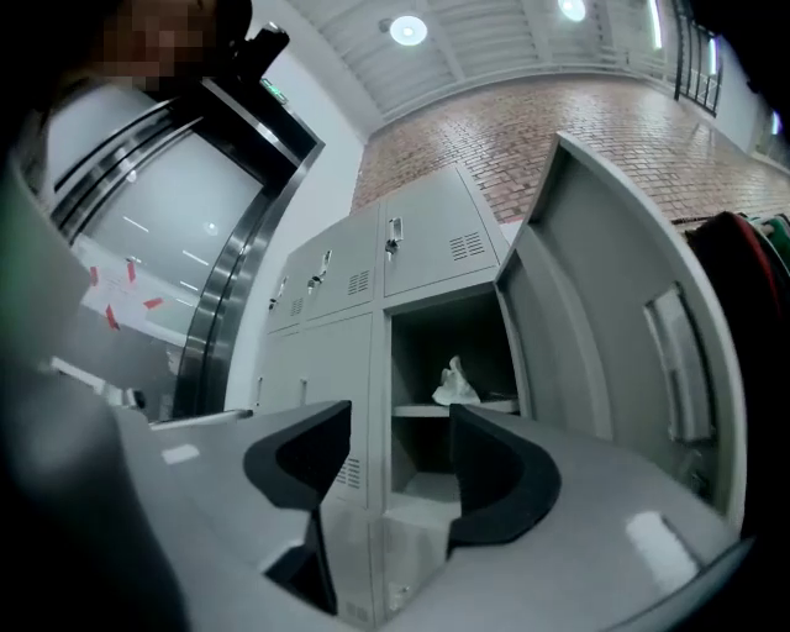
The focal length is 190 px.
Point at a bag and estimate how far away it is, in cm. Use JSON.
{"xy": [454, 385], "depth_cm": 33.3}
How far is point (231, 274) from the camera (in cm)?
77.0
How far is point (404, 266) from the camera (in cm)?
43.2
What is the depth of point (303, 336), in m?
0.525
